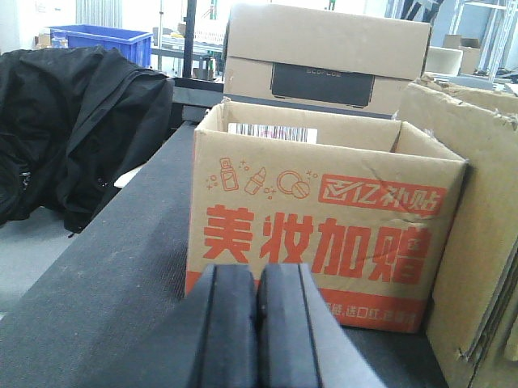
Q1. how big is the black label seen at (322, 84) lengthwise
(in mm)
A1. I'd guess 230 mm.

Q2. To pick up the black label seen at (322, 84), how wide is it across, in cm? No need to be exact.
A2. roughly 7 cm

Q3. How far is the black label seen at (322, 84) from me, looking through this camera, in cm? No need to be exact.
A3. It's 93 cm away.

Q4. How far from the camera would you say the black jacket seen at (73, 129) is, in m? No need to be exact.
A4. About 1.06 m.

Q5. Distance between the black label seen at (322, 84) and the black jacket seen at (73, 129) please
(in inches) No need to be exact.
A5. Close to 26 in.

